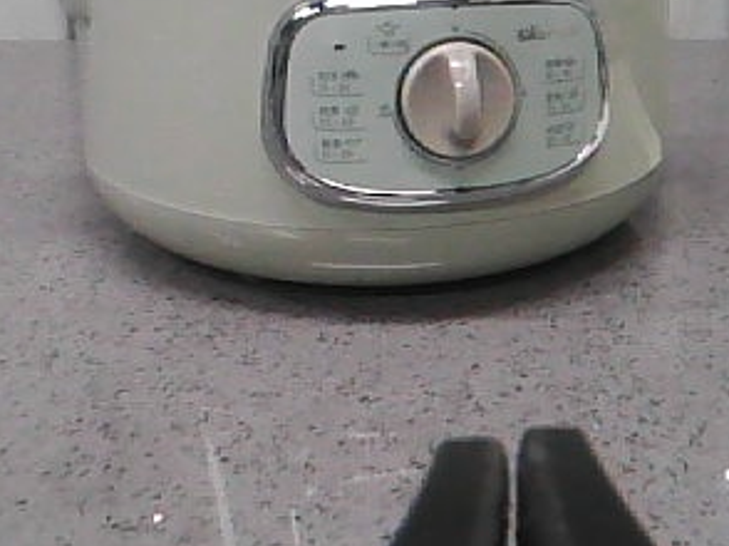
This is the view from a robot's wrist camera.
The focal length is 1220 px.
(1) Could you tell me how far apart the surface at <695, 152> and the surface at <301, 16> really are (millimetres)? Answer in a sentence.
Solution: A string stretched from the surface at <695, 152> to the surface at <301, 16> would measure 287 millimeters.
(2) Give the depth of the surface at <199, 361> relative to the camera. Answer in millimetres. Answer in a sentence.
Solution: The depth of the surface at <199, 361> is 422 millimeters.
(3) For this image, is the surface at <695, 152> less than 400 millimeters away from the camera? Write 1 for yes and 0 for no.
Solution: 0
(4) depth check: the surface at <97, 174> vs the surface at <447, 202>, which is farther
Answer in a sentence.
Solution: Seen from the camera, of the surface at <97, 174> and the surface at <447, 202> the further one is the surface at <97, 174>.
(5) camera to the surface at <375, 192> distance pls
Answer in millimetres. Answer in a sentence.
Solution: Seen from the camera, the surface at <375, 192> lies at a depth of 411 millimeters.
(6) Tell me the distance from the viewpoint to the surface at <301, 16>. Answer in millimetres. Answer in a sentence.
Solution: The surface at <301, 16> sits 399 millimeters from the camera.
